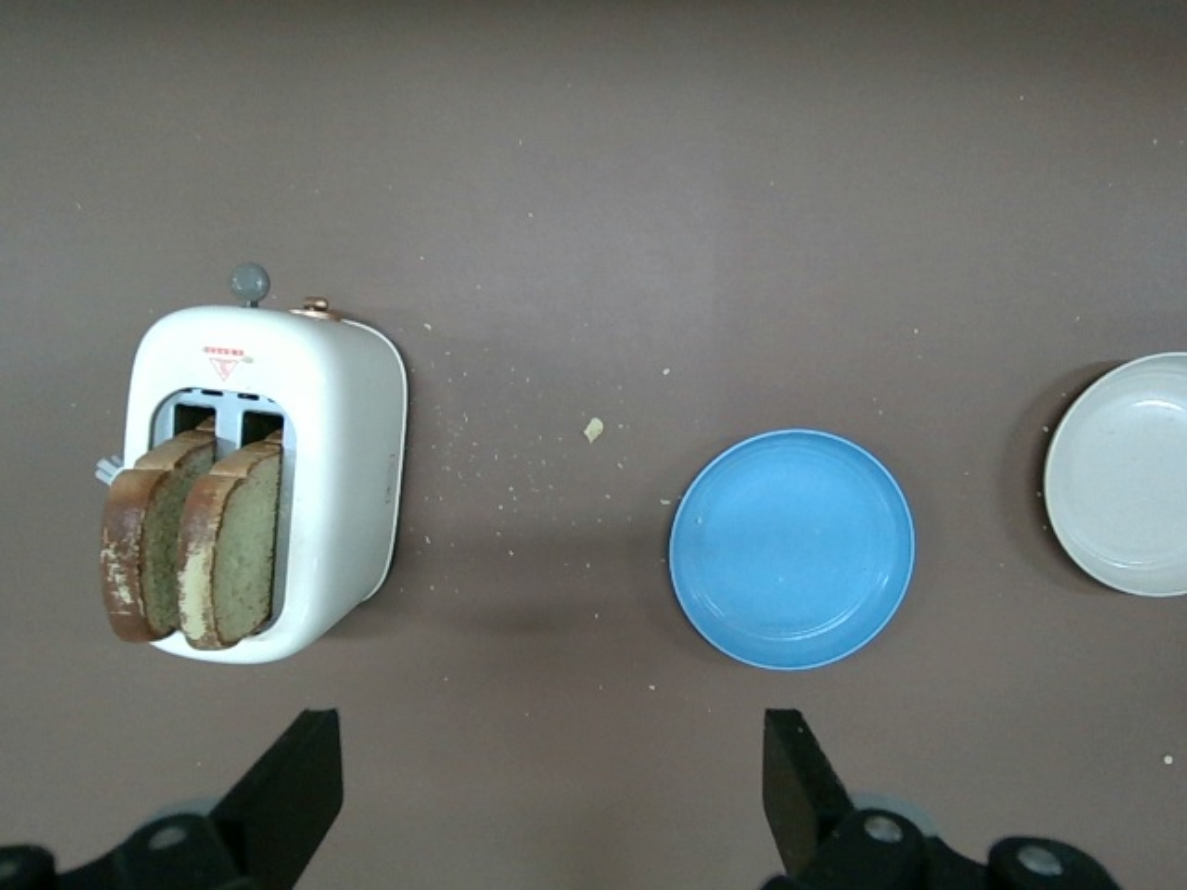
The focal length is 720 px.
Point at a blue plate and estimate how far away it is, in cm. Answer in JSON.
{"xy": [792, 547], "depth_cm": 59.7}
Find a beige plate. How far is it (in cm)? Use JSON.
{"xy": [1123, 473], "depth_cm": 58.3}
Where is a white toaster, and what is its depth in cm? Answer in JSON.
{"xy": [342, 427], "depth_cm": 44.8}
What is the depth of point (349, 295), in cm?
58.1
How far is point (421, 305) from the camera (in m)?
0.58
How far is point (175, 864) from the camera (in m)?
0.10
